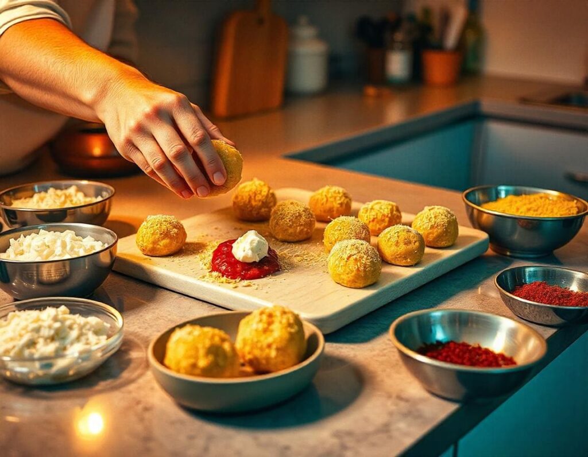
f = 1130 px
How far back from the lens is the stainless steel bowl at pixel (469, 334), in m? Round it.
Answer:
Roughly 1.1 metres.
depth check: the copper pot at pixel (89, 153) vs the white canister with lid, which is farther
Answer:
The white canister with lid is more distant.
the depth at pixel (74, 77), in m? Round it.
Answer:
About 1.3 metres from the camera.
